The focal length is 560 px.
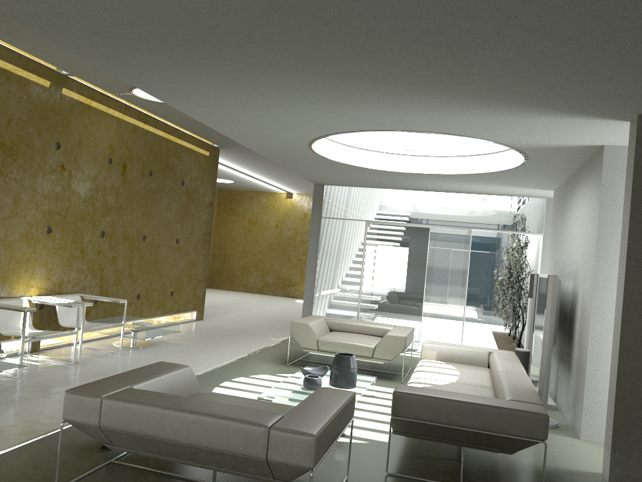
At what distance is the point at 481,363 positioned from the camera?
19.8ft

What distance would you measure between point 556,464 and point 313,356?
4051 mm

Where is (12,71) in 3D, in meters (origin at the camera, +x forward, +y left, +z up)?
(5.88, 3.27, 1.79)

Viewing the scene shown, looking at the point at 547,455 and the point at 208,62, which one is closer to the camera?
the point at 208,62

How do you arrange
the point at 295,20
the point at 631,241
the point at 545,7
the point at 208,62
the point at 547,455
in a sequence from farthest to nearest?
the point at 547,455 → the point at 631,241 → the point at 208,62 → the point at 295,20 → the point at 545,7

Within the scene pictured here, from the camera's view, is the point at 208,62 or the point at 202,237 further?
the point at 202,237

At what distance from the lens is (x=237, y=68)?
3.89 m

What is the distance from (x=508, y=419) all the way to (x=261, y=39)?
286 cm

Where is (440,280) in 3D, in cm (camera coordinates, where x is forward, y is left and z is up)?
(928, -199, -66)

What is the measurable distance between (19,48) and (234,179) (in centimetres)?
962

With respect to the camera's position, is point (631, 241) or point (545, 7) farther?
point (631, 241)

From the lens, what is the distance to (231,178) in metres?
15.3

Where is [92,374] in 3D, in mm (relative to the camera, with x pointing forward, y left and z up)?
(5745, 2361, -1383)

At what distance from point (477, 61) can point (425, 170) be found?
4311 mm

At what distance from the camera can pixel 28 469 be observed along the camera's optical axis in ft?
11.1

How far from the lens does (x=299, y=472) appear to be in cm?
279

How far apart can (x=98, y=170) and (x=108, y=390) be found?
16.0 feet

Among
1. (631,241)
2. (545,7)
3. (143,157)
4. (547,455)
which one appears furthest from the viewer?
(143,157)

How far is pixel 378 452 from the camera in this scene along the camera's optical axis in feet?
13.9

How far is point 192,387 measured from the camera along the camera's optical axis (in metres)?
3.89

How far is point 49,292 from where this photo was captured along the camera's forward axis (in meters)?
6.68

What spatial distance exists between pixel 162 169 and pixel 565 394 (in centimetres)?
652

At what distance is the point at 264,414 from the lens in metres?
2.97
